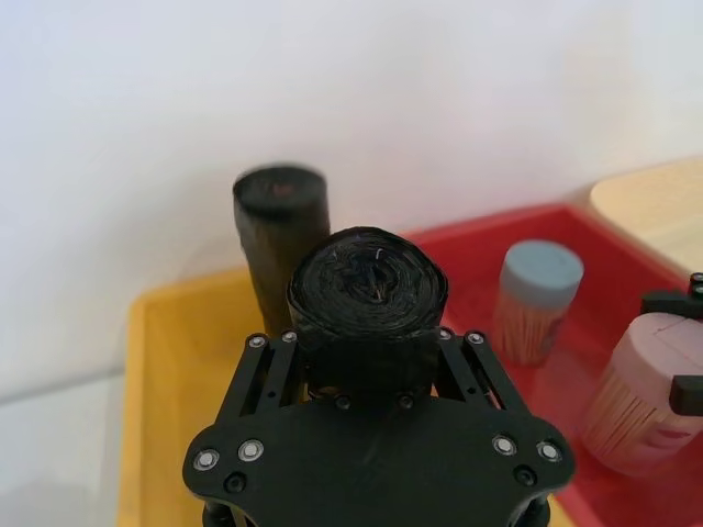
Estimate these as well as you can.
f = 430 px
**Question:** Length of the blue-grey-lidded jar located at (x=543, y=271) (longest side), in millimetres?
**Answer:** About 96 mm, I think.

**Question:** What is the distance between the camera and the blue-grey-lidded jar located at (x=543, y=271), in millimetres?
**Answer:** It's 295 mm away.

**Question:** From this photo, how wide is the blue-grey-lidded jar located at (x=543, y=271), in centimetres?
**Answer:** Around 4.6 cm across.

